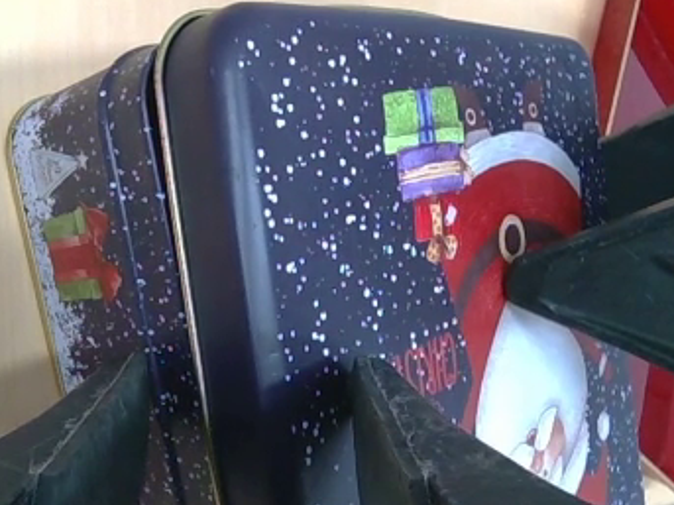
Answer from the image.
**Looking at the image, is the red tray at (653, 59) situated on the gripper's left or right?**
Right, as far as I can tell.

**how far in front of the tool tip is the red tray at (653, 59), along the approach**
Around 0.276 m forward.

